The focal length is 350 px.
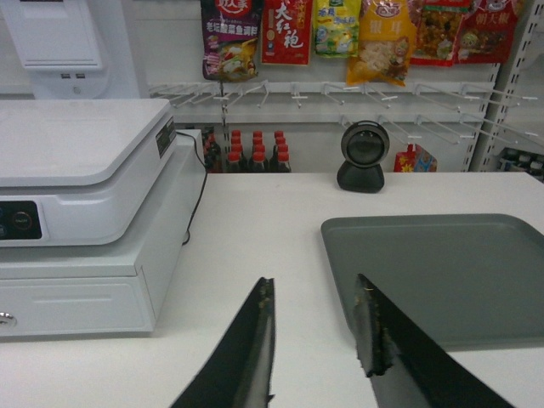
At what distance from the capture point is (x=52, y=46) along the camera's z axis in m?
0.527

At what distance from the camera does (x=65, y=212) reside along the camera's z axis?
0.300 metres

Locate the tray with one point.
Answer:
(442, 275)

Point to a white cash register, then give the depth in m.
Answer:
(81, 205), 0.299 m

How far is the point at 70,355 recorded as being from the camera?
1.166 ft

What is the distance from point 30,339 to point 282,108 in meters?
0.932

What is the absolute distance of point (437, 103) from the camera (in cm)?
112.5

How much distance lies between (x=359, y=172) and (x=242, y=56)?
21.60 inches

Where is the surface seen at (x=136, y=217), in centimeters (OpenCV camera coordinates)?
(-16.2, 0.7, 38.4)

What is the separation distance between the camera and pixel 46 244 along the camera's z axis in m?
0.312

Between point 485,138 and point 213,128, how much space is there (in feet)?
3.123

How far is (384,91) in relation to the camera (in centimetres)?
109.2

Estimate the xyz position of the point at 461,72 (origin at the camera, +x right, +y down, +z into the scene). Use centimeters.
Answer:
(57.3, -44.2, 108.8)

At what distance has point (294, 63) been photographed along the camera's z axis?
1.022m

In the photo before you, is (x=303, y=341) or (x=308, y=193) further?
(x=308, y=193)

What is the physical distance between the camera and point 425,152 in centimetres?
98.9

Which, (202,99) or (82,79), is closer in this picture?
(82,79)

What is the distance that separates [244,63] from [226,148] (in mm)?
290

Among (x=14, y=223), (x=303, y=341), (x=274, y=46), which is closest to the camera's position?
(x=14, y=223)
